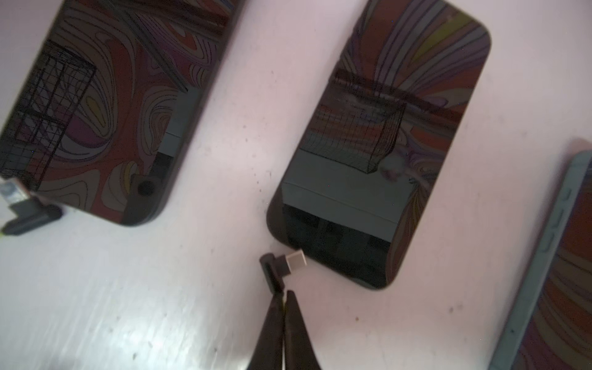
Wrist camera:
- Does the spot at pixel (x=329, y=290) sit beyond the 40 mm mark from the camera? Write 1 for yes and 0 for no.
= 1
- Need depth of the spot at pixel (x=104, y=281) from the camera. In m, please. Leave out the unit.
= 0.095
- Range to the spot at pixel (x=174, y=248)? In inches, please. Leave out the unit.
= 3.9
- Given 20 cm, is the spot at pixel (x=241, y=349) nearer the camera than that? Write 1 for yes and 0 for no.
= 1
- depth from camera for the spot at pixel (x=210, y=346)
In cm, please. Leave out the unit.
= 9.9
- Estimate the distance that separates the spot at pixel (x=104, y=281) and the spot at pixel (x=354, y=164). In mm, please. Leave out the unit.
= 130
